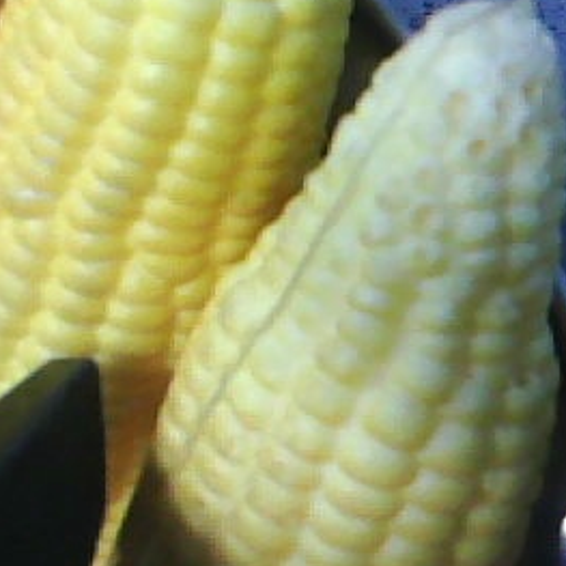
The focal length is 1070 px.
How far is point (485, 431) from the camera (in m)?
0.098
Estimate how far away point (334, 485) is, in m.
0.097
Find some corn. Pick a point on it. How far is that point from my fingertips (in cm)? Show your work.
Where the fingertips would meet: pixel (409, 442), depth ≈ 12.0 cm
Corn: pixel (319, 541), depth ≈ 9.9 cm
Ahead = object depth - fingertip depth = 9.9 - 12.0 = -2.1 cm
Right of the fingertips ≈ -0.8 cm
Down from the fingertips ≈ 0.4 cm
Total distance = √(ahead² + right² + down²) = √((-2.1)² + (-0.8)² + 0.4²) = 2.3 cm
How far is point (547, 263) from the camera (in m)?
0.097
